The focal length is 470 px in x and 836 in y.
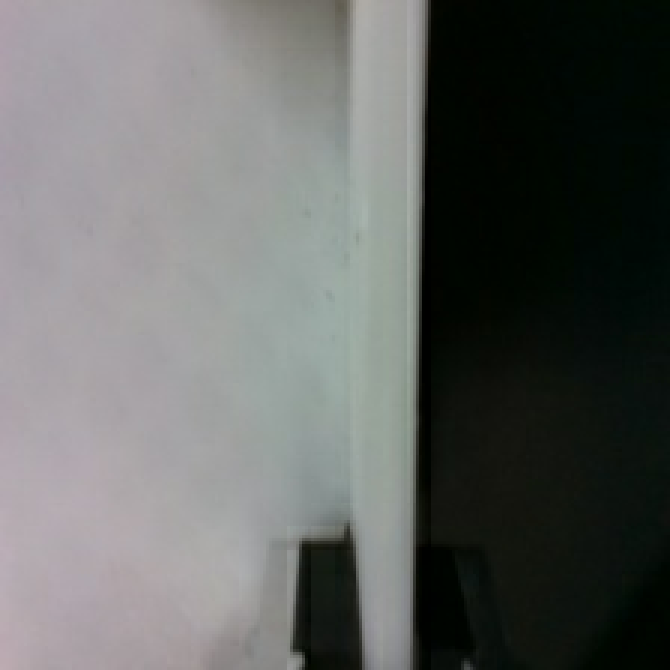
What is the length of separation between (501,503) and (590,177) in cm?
4.0

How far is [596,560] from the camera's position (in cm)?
10.4

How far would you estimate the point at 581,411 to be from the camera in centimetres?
9.7

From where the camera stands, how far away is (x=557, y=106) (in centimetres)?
8.5

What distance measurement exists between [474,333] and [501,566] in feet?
0.103

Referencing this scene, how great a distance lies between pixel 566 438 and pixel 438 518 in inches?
1.10

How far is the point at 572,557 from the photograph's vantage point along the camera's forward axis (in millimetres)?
103

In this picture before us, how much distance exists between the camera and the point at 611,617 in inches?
4.20

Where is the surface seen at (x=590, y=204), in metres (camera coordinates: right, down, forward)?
(0.047, -0.013, 0.089)

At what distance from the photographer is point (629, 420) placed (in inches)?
3.86

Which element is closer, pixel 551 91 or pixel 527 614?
pixel 551 91

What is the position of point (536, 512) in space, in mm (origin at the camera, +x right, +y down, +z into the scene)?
(42, 22, 101)

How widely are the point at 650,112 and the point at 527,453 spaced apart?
1.67 inches

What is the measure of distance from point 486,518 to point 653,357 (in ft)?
0.125

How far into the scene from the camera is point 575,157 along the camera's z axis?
0.285ft

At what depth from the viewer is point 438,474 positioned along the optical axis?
9.8 cm

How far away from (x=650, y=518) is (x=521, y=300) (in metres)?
0.043

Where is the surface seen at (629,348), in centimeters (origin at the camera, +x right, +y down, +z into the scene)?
(5.8, 0.2, 9.5)

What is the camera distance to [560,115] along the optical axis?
0.280 ft
